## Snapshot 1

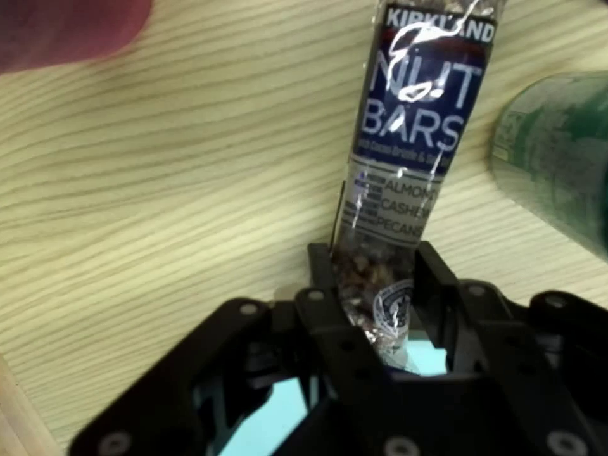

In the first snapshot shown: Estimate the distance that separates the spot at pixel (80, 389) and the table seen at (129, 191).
About 122 mm

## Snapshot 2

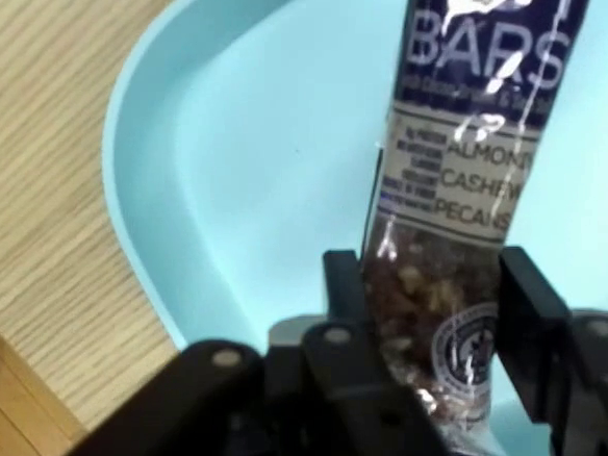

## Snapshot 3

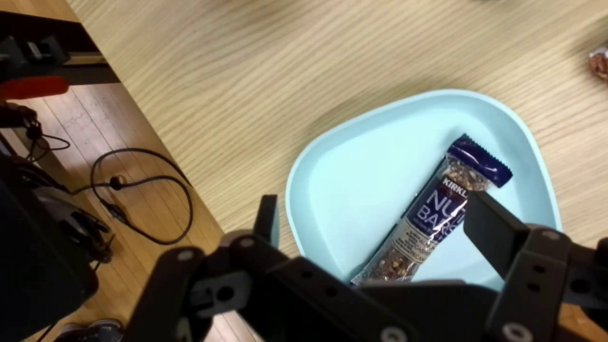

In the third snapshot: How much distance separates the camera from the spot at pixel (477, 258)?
About 294 mm

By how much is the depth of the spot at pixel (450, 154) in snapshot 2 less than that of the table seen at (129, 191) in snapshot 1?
69 mm

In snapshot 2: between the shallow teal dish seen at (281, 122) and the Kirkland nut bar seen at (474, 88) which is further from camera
The shallow teal dish

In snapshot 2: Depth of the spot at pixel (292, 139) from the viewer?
About 250 mm

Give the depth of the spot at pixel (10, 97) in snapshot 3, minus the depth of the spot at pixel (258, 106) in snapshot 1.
134 mm

